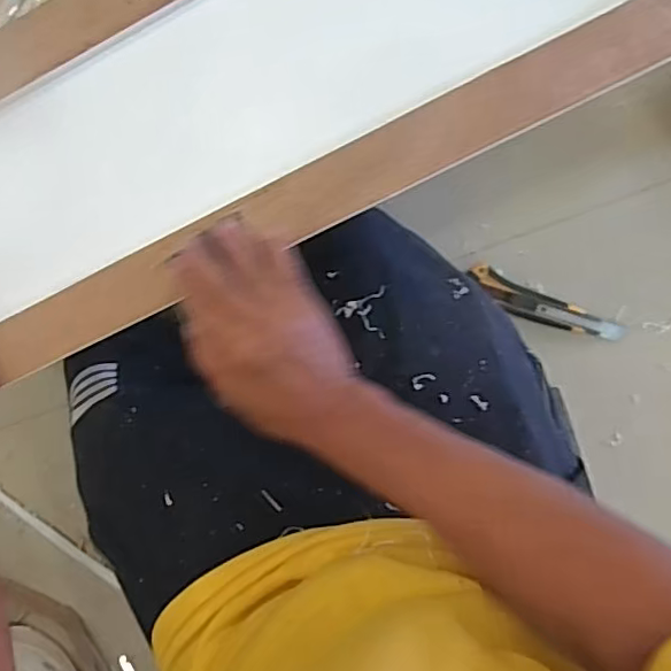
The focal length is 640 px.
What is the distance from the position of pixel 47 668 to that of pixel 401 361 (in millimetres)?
567

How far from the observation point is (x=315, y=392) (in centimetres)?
44.0

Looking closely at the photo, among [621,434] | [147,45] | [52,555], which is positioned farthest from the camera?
[621,434]

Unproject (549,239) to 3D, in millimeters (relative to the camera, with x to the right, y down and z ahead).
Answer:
(216, -105, 768)

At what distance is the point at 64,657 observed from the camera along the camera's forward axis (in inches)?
28.46

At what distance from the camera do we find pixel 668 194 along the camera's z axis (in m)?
0.764

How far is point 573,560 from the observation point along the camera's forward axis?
380 mm

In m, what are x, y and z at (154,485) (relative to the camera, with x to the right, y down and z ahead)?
(-0.155, 0.125, 0.516)

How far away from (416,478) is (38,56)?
1.299 ft

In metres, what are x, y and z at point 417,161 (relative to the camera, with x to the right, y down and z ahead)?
(0.051, -0.126, 0.486)

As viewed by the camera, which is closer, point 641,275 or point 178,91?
point 178,91

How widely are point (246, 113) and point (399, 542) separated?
1.125ft

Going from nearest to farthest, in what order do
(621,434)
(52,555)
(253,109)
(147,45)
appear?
(147,45), (253,109), (52,555), (621,434)

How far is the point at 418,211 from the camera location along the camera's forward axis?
2.417 feet

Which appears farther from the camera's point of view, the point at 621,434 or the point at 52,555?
the point at 621,434

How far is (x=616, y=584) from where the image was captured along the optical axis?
0.371 metres

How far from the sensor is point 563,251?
0.773 m

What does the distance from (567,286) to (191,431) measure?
463 mm

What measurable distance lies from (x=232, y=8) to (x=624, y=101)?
1.422 feet

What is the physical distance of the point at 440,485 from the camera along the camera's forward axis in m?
0.412

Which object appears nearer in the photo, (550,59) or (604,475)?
(550,59)

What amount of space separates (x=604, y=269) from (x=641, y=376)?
12.6 centimetres

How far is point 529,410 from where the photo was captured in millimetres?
541
